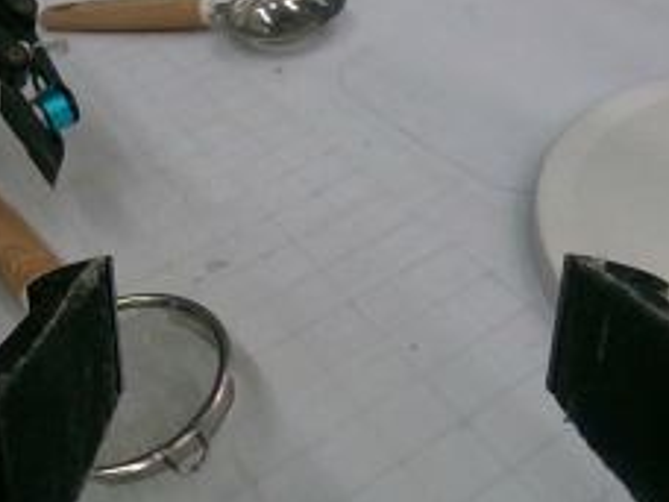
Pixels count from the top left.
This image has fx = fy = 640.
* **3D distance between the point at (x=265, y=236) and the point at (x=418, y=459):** 11.1 cm.
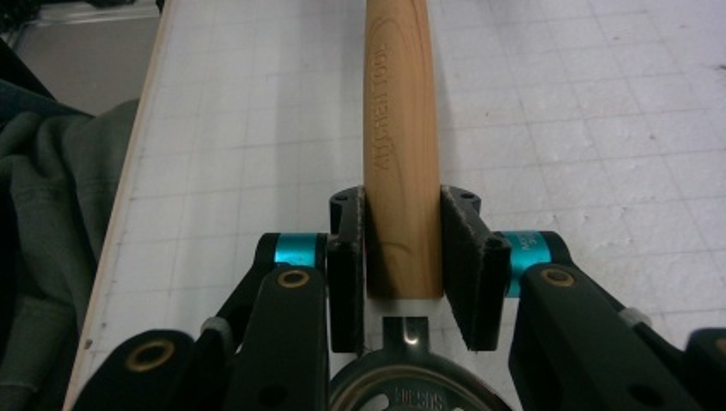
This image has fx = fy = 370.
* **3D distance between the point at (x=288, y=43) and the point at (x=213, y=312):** 13.2 cm.
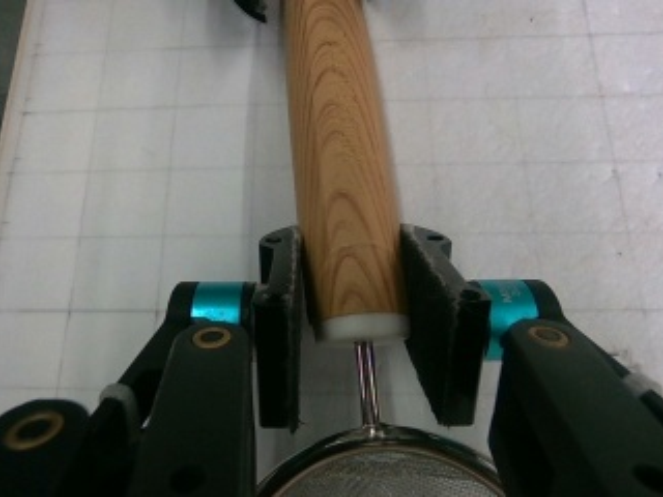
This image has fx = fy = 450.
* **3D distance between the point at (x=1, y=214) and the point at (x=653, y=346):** 17.2 cm.
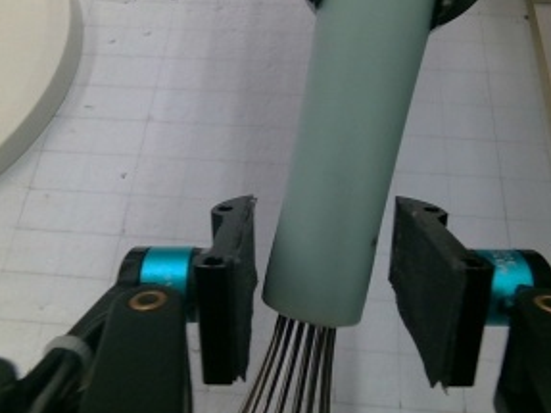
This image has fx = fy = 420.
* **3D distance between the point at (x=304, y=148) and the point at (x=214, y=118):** 12.9 cm.
